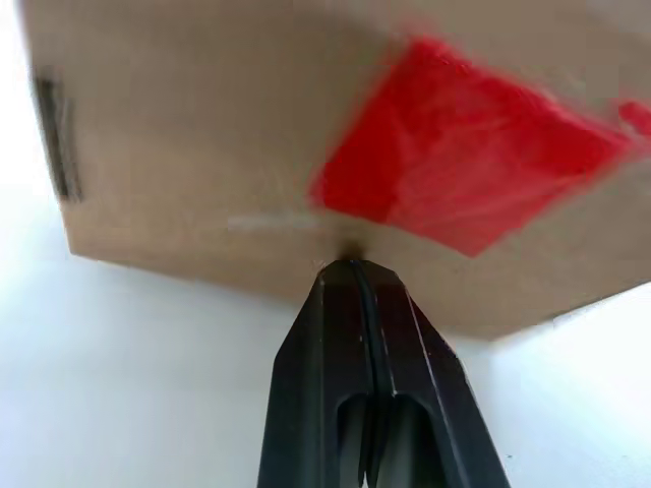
### How long would a straight line from the surface at <423, 359> to the surface at <577, 190> be? Roughly is fine.
0.04 metres

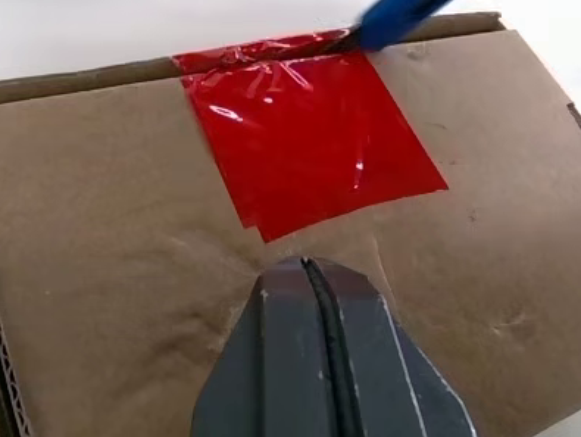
### How long would a straight line from the surface at <346, 293> to the surface at <356, 411> be? Roughly is fine.
0.03 metres

